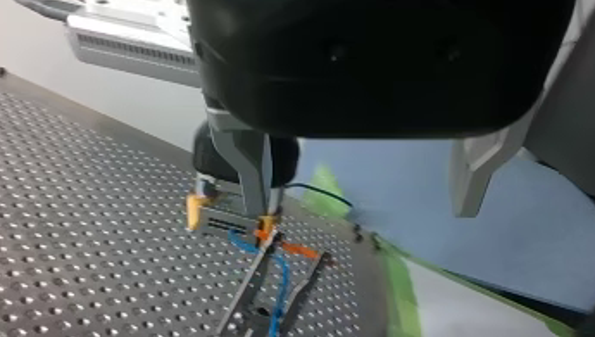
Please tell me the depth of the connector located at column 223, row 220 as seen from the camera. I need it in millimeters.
approximately 378 mm
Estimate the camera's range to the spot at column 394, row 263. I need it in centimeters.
approximately 68.6 cm
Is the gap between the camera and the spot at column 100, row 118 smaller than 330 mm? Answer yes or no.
no
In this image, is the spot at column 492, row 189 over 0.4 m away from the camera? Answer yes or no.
yes
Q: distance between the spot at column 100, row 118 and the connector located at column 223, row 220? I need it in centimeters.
approximately 37.9 cm
